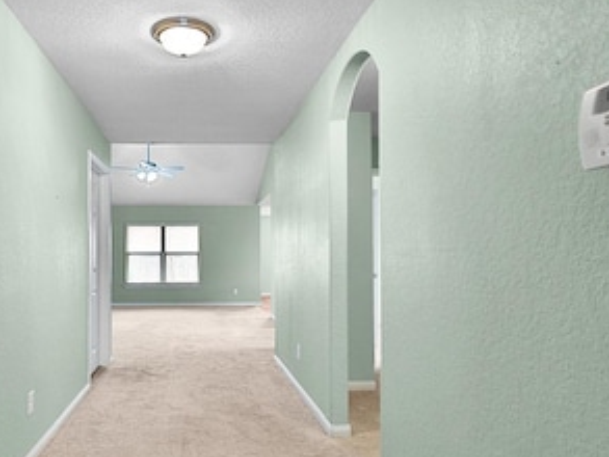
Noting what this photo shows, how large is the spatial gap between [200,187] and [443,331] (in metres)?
8.60

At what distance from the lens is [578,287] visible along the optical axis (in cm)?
130

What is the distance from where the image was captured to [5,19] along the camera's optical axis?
2.23 metres

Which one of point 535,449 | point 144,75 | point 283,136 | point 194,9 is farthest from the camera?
point 283,136

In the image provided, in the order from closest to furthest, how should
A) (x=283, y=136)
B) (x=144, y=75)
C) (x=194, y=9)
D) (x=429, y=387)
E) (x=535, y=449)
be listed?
(x=535, y=449), (x=429, y=387), (x=194, y=9), (x=144, y=75), (x=283, y=136)

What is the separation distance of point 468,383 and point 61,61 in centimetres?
274

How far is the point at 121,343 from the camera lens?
631cm

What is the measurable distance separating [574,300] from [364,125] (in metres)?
3.23

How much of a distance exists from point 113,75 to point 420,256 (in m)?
2.34

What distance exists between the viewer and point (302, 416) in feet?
12.1

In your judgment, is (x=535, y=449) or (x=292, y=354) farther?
(x=292, y=354)

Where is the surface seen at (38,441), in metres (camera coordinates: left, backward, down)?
(1.49, -2.68, 1.19)

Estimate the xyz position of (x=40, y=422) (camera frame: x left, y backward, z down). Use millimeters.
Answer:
(1510, -2732, 1109)

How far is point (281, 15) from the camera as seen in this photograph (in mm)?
2652

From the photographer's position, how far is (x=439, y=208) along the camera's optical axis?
1.95m

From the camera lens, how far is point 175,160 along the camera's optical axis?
8.53 meters

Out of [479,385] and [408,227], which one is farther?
[408,227]

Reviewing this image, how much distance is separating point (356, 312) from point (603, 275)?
351cm

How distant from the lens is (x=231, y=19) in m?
2.63

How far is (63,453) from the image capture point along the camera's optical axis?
2.72 m

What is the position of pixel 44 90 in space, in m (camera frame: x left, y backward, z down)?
(1.52, -2.86, -0.80)

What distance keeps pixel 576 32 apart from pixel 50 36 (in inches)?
94.1
